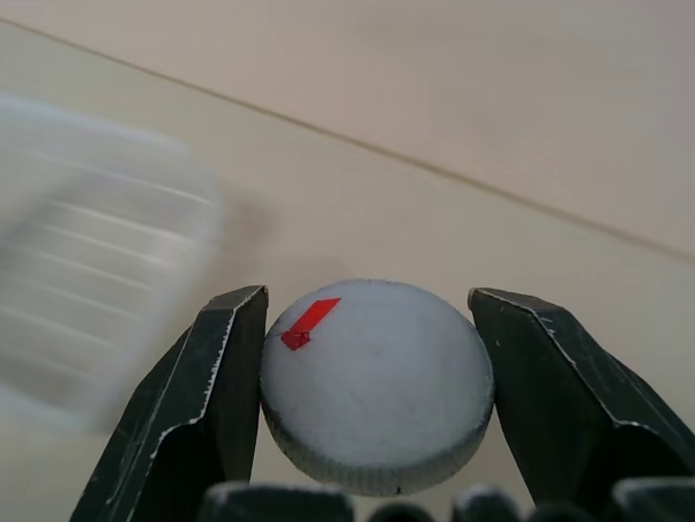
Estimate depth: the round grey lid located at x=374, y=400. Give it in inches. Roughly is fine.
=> 3 in
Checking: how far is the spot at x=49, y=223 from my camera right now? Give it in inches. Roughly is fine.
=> 8 in
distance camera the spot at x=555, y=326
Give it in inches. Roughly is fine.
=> 3 in
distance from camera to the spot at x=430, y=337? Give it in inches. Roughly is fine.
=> 3 in
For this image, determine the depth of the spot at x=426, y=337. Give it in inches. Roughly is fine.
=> 3 in
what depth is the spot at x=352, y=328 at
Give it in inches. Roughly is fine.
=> 3 in
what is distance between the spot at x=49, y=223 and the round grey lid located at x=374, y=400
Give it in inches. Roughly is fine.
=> 8 in
